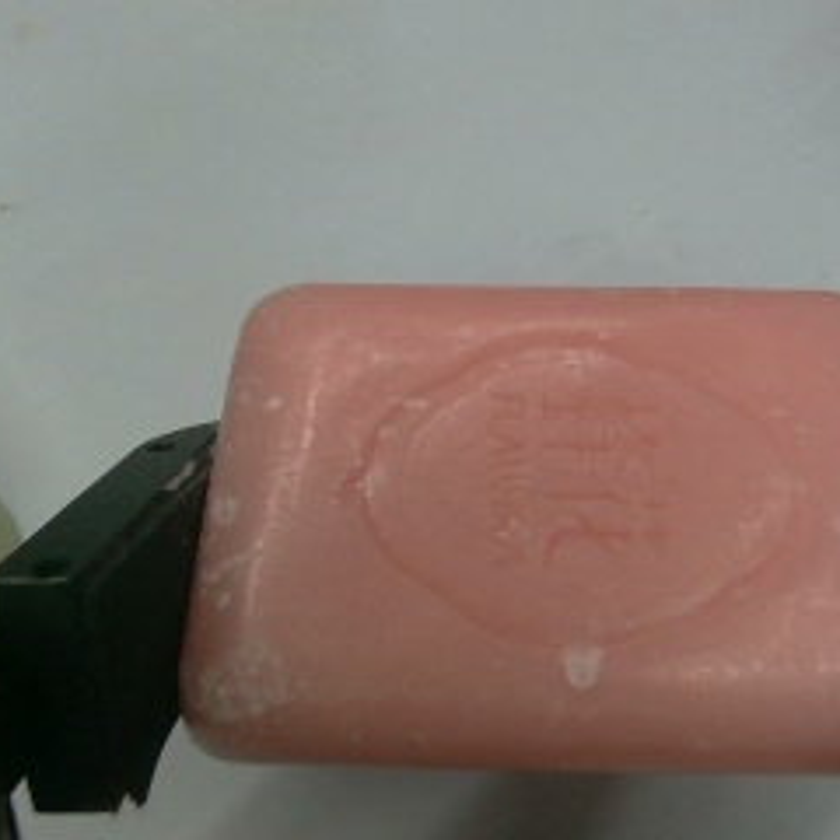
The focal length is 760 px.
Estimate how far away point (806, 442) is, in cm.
7.6
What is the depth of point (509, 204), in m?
0.182
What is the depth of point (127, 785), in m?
0.067
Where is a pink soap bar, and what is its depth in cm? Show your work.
Pixel: (572, 558)
Edges: (576, 768), (581, 292)
Span in the image = √((581 − 576)² + (768 − 292)²) = 476 px
Physical span ≈ 4.8 cm
Distance from the camera = focal length × physical span / span in the image = 760 × 4.8 / 476 = 7.7 cm
